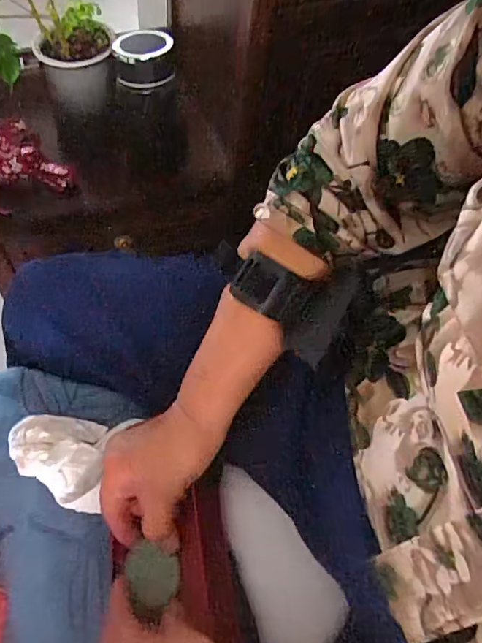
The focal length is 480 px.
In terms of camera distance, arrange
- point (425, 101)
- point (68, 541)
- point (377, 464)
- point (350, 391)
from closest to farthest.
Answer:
point (425, 101)
point (377, 464)
point (350, 391)
point (68, 541)

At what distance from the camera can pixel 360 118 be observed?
308mm

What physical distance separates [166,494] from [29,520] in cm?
14.3

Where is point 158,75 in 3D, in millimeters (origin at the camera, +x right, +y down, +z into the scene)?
(-105, -308, 572)

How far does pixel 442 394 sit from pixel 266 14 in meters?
0.49

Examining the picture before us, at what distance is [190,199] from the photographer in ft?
2.45

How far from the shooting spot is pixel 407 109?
0.908 feet

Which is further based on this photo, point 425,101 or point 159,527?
point 159,527

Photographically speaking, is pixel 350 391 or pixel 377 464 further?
pixel 350 391

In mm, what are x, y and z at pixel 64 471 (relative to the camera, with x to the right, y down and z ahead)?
(-148, 123, 389)

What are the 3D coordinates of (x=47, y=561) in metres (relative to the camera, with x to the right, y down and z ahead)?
(-0.159, 0.193, 0.383)

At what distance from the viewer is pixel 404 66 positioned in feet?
0.94

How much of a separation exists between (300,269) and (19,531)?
31.3 centimetres

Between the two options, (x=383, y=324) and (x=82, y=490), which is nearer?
(x=383, y=324)

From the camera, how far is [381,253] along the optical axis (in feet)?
1.15

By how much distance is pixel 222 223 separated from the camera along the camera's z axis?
786mm

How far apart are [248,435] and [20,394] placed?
0.24m

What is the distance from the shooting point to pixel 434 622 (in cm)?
24.6

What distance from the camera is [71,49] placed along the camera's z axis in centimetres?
56.9

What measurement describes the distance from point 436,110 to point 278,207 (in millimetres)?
112

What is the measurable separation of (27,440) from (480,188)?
37.6 centimetres

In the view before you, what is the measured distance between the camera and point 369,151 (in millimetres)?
308

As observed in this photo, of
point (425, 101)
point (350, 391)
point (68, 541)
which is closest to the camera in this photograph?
point (425, 101)
